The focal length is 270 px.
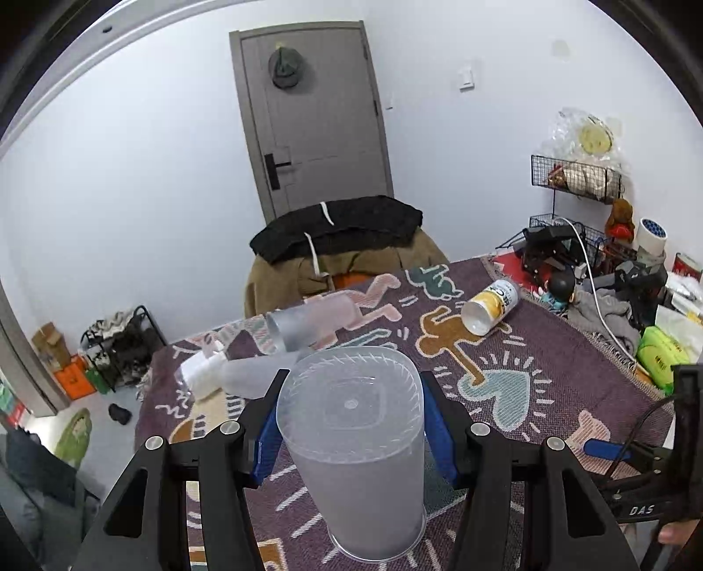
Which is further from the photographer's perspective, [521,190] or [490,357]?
[521,190]

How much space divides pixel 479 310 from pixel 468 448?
377 millimetres

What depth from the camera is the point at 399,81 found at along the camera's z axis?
1.15 m

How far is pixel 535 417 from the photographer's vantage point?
273 mm

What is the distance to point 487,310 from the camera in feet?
1.29

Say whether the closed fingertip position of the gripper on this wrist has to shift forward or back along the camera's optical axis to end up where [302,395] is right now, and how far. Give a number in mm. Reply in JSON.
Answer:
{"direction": "back", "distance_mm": 28}

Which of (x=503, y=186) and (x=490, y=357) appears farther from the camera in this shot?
(x=503, y=186)

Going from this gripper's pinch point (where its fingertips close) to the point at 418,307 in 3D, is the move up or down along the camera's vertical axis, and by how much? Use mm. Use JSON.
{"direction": "up", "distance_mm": 30}

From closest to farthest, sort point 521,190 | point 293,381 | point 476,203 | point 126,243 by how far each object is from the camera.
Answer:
point 293,381, point 521,190, point 476,203, point 126,243

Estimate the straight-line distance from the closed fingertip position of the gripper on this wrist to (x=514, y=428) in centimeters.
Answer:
27.4

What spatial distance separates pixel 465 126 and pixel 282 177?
109.6 cm

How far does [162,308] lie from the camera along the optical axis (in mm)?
1575

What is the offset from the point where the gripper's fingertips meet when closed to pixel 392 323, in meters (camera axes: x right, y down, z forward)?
(0.071, -0.002, 0.370)

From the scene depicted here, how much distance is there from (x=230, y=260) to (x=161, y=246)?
1.659 feet

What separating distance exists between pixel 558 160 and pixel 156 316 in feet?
7.61

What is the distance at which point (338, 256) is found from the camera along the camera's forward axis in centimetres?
75.9

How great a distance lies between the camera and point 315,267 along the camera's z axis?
0.73m

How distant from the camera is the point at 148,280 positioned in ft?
4.75

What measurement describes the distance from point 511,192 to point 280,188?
129.4 centimetres

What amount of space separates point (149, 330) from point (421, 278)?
6.076 feet

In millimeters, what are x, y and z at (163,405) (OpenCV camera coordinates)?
(-341, 179, 370)

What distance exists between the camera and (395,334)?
47.1 centimetres

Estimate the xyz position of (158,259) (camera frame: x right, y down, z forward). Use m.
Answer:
(-1.288, -0.301, 1.427)

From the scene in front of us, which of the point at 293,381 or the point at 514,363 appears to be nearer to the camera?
the point at 293,381

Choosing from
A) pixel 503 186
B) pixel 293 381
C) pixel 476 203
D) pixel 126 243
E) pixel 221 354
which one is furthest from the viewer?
pixel 126 243

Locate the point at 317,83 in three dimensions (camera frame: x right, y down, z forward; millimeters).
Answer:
(-229, -1387, 1254)

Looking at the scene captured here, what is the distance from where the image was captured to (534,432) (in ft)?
0.84
